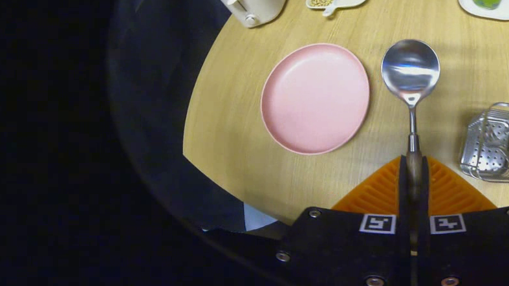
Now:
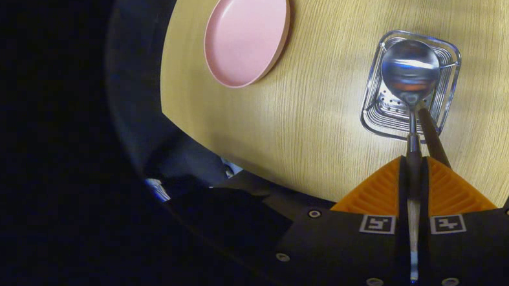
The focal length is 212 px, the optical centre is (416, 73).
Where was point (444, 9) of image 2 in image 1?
[505, 82]
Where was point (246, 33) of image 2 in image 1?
[314, 102]
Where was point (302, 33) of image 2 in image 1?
[382, 106]
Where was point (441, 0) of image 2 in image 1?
[501, 75]
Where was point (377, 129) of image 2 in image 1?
hidden
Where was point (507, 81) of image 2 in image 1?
out of view
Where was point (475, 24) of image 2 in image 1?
out of view
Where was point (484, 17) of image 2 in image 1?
out of view
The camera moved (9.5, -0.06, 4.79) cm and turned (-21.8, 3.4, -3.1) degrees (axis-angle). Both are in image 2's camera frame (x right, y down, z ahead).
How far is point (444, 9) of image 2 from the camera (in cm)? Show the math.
Same point in image 1: (505, 82)
Lens distortion: too large to triangulate
Estimated depth ≈ 28.4 cm
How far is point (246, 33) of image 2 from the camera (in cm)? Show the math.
Same point in image 1: (314, 102)
Lens distortion: too large to triangulate
Estimated depth ≈ 26.5 cm
